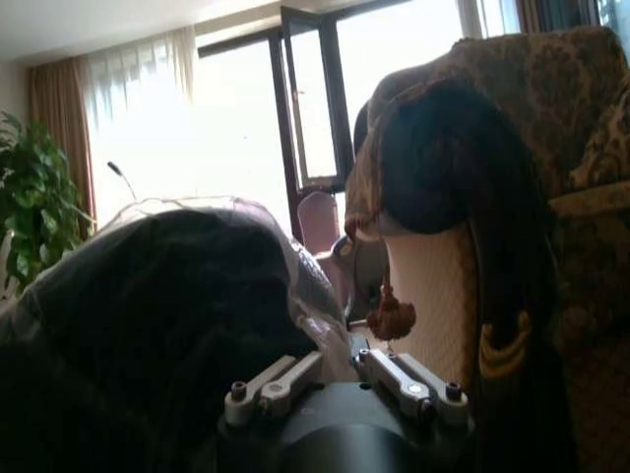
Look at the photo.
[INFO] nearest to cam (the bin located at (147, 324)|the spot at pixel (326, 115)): the bin located at (147, 324)
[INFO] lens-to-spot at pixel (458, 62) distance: 1.20m
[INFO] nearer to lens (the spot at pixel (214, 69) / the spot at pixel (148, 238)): the spot at pixel (148, 238)
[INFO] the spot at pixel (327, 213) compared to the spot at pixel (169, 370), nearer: the spot at pixel (169, 370)
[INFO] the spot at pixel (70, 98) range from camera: 3.17m
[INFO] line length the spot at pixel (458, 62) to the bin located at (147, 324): 1.30m
